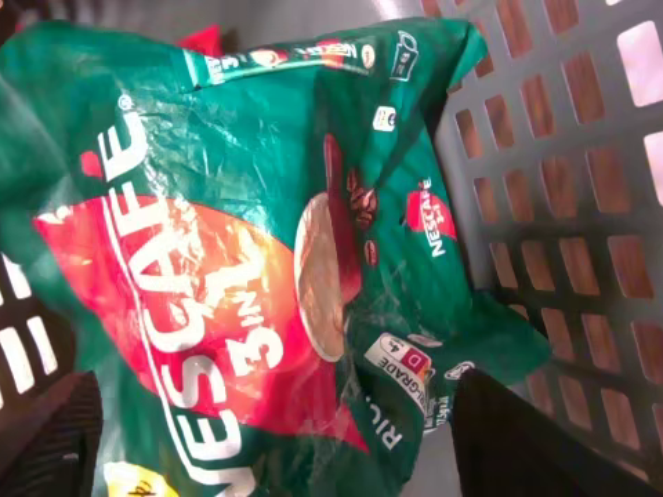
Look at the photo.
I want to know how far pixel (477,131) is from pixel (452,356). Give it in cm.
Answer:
11.3
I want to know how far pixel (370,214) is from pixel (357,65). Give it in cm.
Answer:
6.0
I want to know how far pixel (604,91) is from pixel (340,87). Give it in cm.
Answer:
9.9
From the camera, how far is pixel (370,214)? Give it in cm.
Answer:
19.0
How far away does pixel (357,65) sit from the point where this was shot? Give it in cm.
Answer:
15.5
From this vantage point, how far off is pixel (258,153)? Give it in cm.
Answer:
11.9
